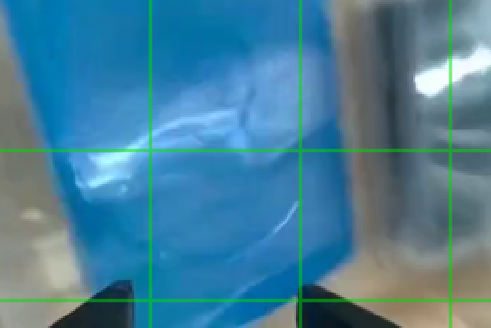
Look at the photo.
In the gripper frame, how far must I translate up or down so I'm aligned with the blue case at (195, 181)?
up by 0.6 centimetres
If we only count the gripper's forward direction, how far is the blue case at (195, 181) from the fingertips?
about 9.9 centimetres
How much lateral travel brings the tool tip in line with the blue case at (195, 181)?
left by 0.6 centimetres
